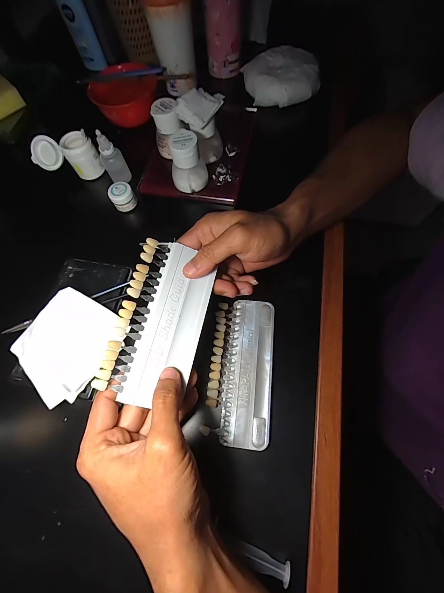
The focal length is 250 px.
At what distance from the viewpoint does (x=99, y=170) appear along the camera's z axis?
0.39 metres

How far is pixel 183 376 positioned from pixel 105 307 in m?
0.12

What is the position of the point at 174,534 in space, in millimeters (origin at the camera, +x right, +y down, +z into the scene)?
(-29, 146, 155)

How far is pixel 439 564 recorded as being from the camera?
1.169 feet

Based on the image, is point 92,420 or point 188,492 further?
point 92,420

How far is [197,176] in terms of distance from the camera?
351 millimetres

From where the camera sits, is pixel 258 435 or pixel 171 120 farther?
pixel 171 120

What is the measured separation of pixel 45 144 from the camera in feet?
1.17

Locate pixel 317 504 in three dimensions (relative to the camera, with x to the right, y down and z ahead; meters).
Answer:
(0.086, 0.185, 0.225)

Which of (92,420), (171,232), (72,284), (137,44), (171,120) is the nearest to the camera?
(92,420)

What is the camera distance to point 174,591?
14.6 centimetres

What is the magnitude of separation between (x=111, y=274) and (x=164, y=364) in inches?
5.75

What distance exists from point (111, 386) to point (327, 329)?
225 mm

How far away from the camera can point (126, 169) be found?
0.38 m

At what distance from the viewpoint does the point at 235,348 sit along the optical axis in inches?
10.92

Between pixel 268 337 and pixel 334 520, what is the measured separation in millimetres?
166

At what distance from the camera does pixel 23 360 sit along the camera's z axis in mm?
268

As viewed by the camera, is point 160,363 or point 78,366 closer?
point 160,363

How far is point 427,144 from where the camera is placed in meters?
0.28

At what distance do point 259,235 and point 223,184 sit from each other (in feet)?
0.58

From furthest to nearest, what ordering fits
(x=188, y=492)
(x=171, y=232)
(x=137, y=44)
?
(x=137, y=44)
(x=171, y=232)
(x=188, y=492)

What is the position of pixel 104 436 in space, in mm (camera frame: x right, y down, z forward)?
(-87, 104, 187)

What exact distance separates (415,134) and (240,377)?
34.3 centimetres
